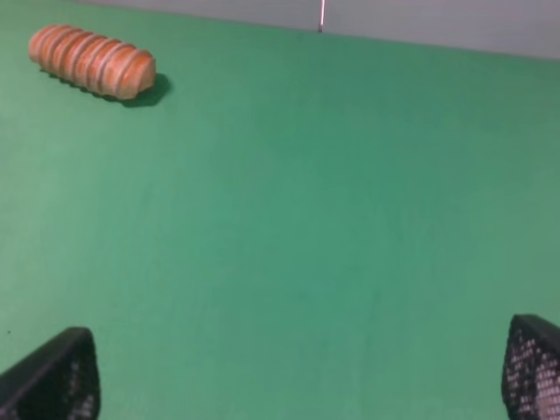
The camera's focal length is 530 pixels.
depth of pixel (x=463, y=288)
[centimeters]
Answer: Approximately 42.4 centimeters.
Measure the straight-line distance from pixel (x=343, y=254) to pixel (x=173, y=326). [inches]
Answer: roughly 5.8 inches
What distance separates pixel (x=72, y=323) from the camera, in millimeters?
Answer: The camera is 399 millimeters from pixel (x=72, y=323).
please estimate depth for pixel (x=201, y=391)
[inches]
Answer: Estimated at 14.5 inches.
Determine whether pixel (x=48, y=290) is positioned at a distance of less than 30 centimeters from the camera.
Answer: No
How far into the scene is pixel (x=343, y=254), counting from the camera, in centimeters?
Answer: That's 44.3 centimeters.
